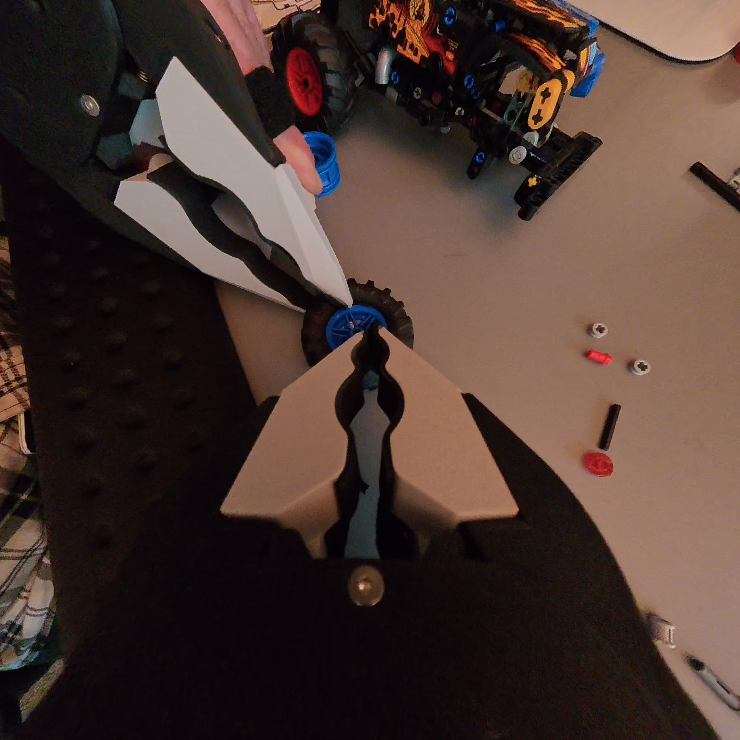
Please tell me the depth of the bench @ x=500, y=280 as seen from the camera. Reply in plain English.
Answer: Around 177 mm.
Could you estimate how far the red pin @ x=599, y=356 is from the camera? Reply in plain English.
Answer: About 156 mm.
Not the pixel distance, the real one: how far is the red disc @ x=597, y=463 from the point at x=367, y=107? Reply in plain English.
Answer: 265 mm
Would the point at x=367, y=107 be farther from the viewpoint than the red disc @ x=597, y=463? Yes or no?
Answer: Yes
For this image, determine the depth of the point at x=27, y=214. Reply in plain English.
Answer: The depth is 184 mm.
